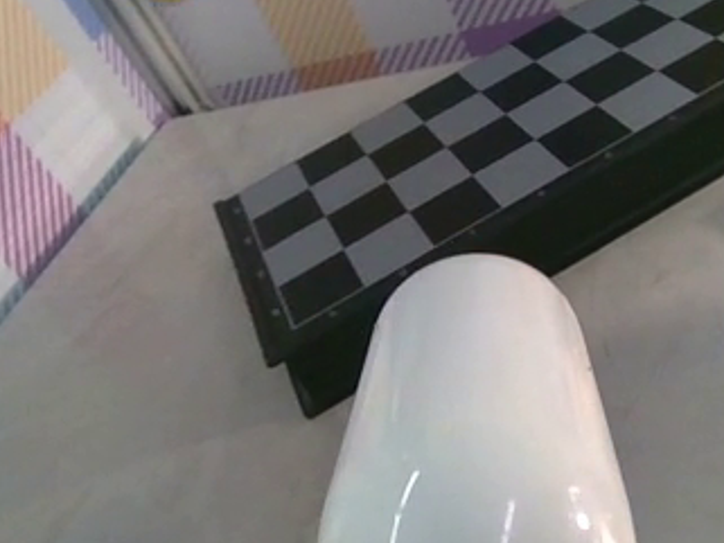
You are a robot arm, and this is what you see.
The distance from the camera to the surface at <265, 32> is 32.8 in.
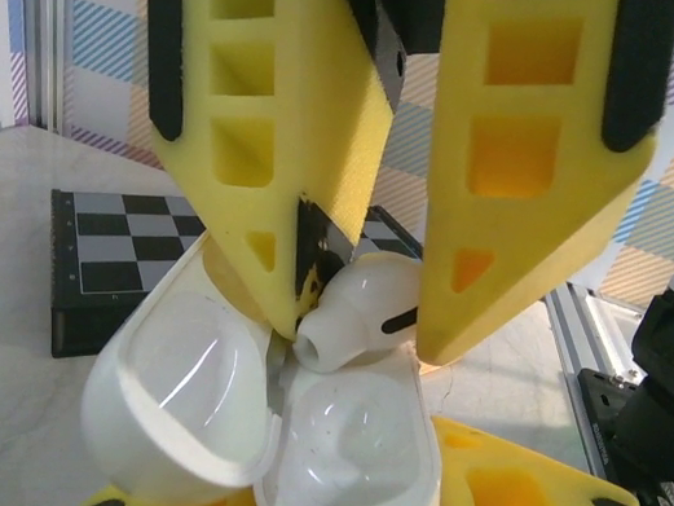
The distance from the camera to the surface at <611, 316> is 24.6 in.
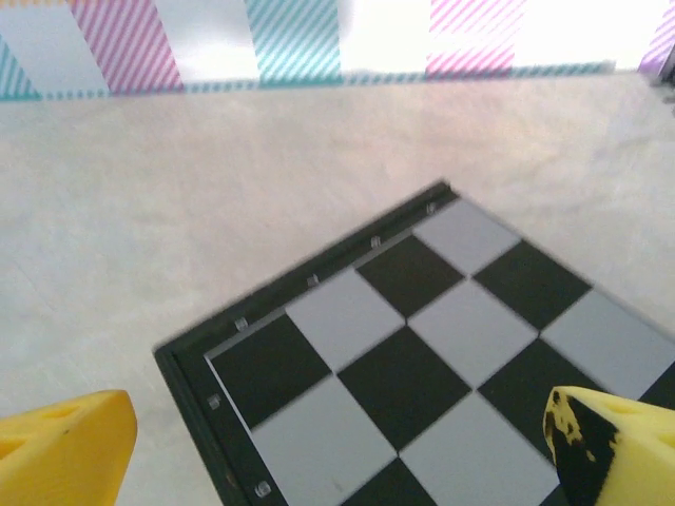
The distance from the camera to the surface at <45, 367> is 9.1 in.
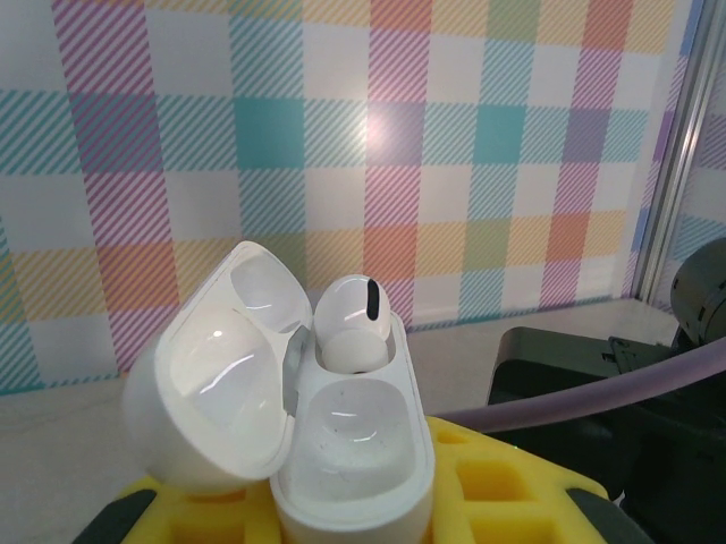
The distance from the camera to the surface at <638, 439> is 7.1 in.
